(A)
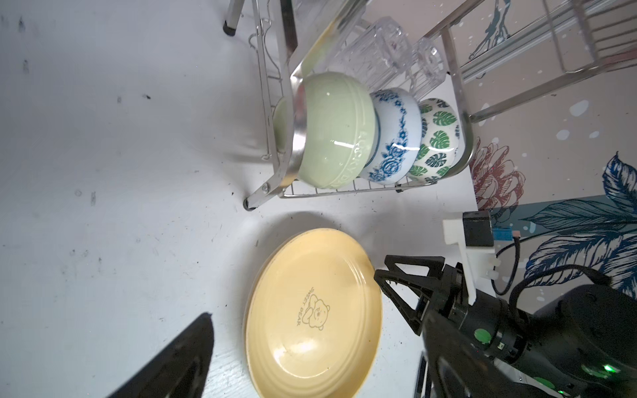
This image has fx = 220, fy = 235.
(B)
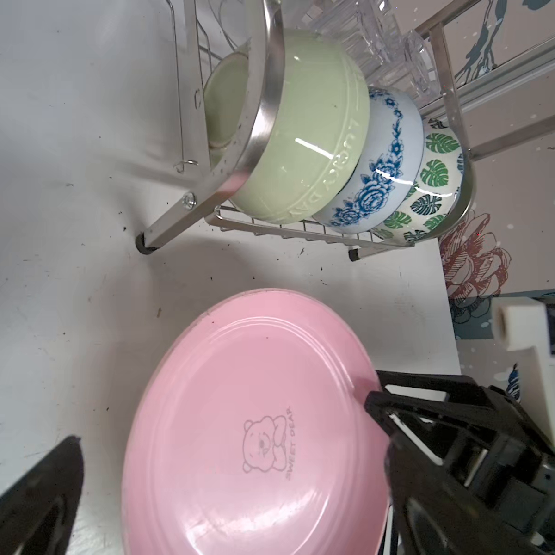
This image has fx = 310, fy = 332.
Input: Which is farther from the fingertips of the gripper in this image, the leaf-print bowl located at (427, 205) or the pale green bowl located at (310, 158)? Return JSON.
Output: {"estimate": "leaf-print bowl"}
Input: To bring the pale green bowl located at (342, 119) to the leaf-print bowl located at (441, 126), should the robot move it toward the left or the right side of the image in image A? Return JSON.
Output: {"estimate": "right"}
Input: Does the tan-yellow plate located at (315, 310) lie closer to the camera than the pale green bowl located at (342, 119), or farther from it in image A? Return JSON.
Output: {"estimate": "farther"}
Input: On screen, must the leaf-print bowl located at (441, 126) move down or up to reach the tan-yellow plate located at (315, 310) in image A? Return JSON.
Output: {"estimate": "down"}
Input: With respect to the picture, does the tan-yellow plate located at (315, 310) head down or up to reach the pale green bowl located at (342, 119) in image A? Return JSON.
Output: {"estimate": "up"}
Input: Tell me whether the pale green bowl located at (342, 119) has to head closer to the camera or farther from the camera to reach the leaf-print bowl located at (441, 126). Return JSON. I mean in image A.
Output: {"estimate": "farther"}
